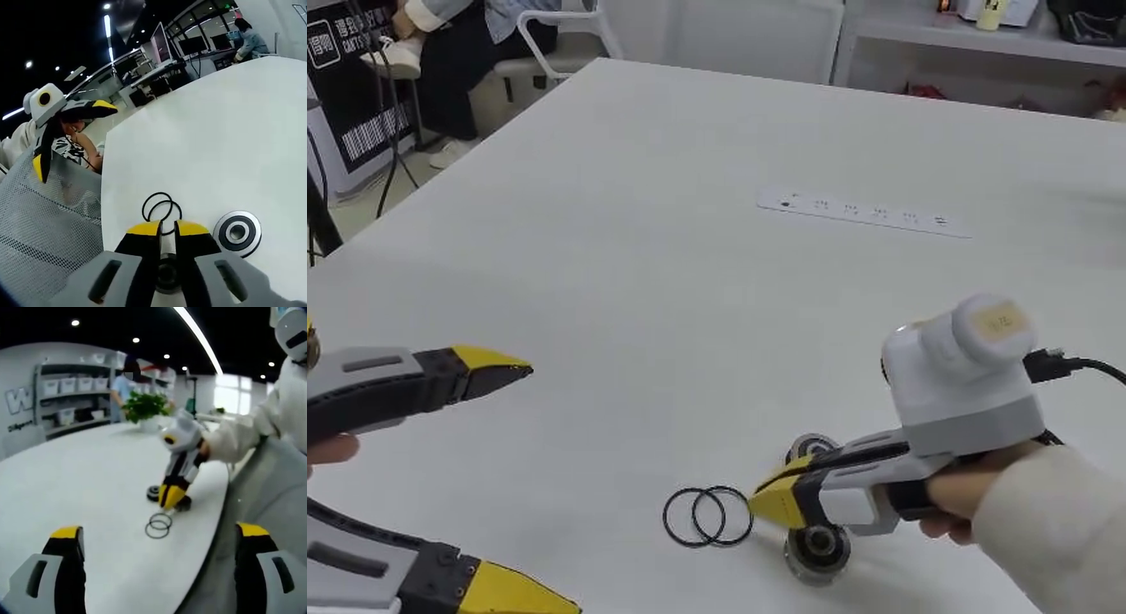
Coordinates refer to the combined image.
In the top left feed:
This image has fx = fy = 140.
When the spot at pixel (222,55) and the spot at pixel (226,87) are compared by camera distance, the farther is the spot at pixel (222,55).
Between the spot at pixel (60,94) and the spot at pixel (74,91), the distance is 223in.
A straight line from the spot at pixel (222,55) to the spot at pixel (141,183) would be 82in long.
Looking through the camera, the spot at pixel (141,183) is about 8in away.
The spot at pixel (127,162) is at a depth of 11in.
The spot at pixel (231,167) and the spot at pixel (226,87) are 12in apart.
